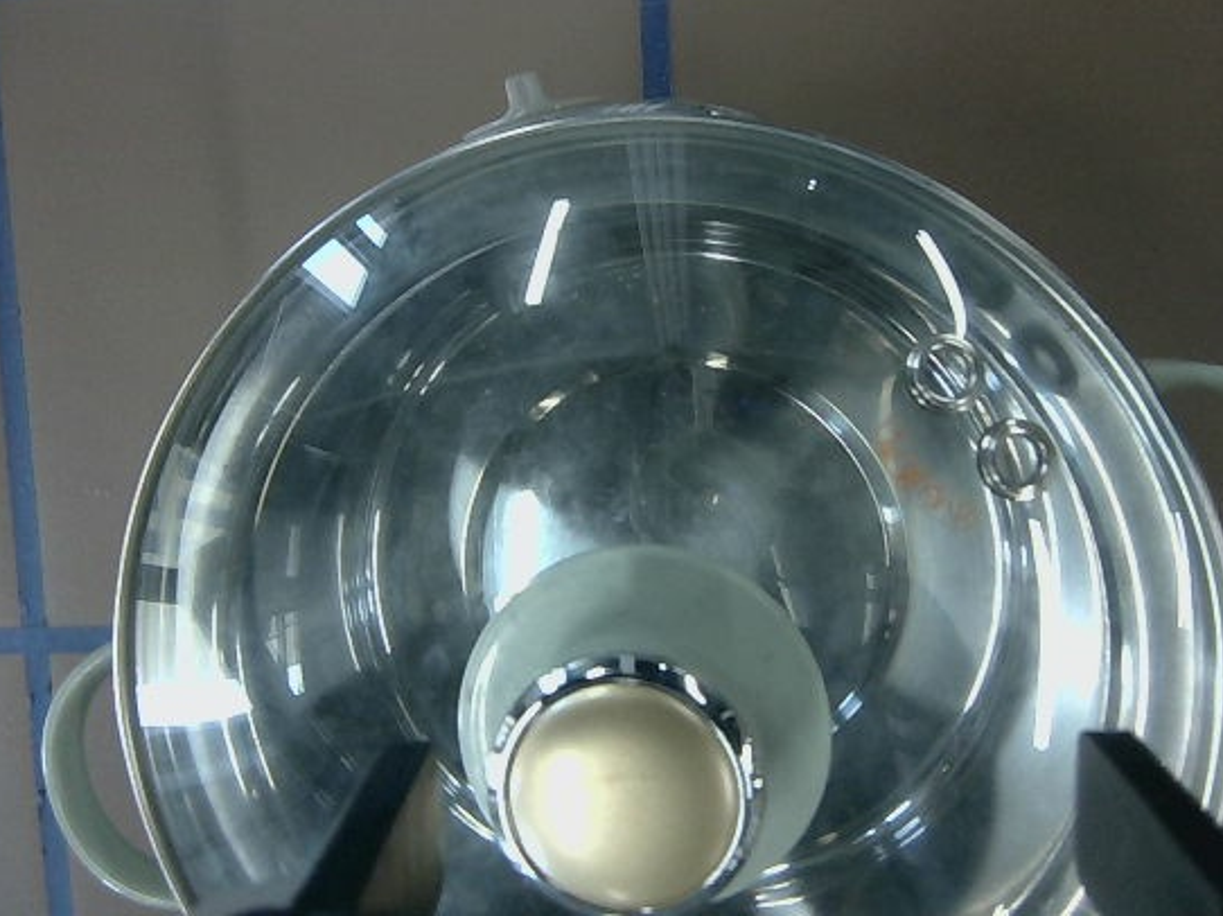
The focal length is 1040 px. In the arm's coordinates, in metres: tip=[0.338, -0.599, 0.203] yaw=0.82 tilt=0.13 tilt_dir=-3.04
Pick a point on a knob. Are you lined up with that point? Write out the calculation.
Knob: at (623, 793)
Spot straight below the gripper: (751, 732)
Error right in the picture ~ -0.020 m
Error up in the picture ~ -0.008 m
Picture right, in the arm's axes = (cos(yaw), sin(yaw)) = (cos(0.82), sin(0.82)) = (0.682, 0.731)
Picture up, in the arm's axes = (-sin(yaw), cos(yaw)) = (-0.731, 0.682)
Move = error right * picture right + error up * picture up = -0.020 * (0.682, 0.731) + (-0.008) * (-0.731, 0.682) = (-0.008, -0.020) m
Goal = tip + move = (0.338, -0.599) + (-0.008, -0.020) = (0.330, -0.619) m
Distance to move = sqrt((-0.008)**2 + (-0.020)**2) = 0.022 m
Lined up (within 0.02 m)? 0.022 >= 0.02, so no
